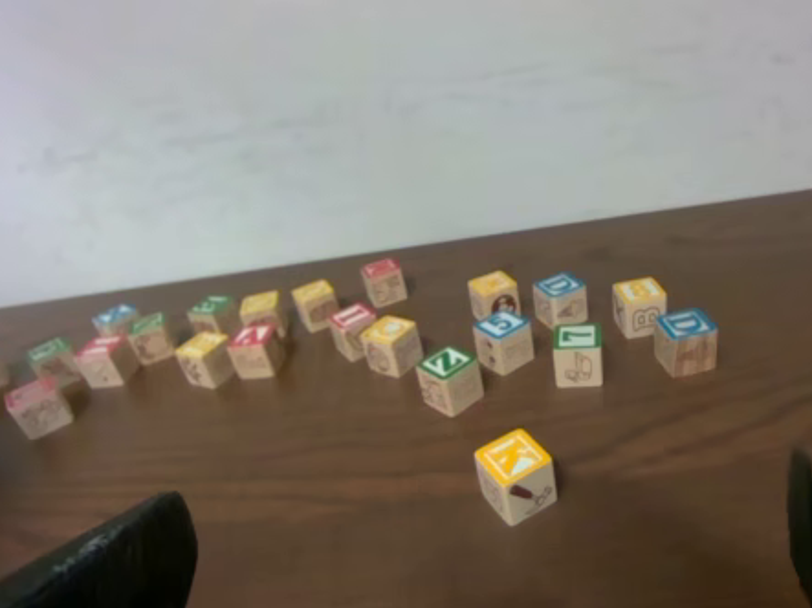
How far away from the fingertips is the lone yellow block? 200 millimetres
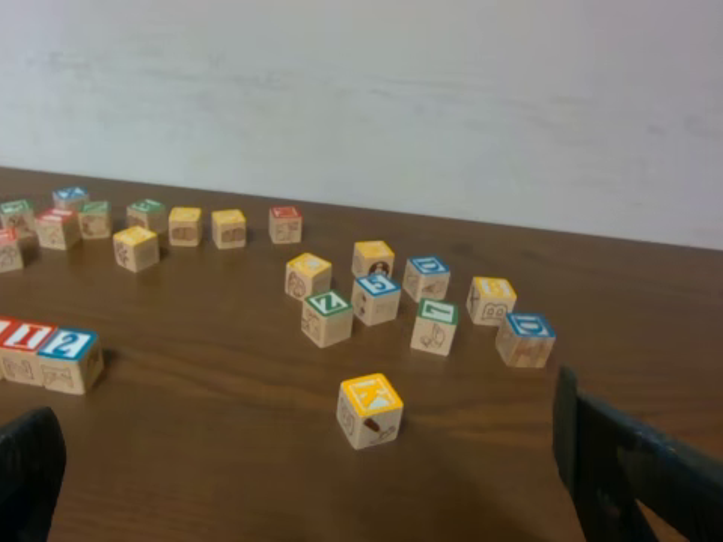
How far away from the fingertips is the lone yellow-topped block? 205 millimetres
